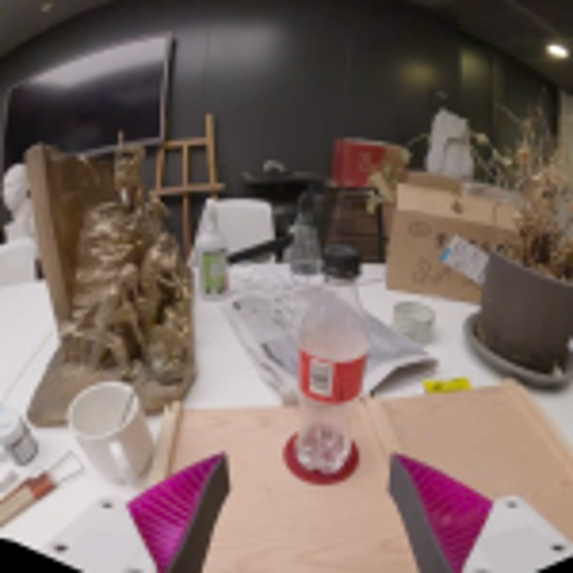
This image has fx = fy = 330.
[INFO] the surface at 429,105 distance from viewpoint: 219 cm.
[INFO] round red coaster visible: Yes.
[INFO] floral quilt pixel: Not visible.
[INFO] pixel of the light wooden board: 303,551
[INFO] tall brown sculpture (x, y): 120,284
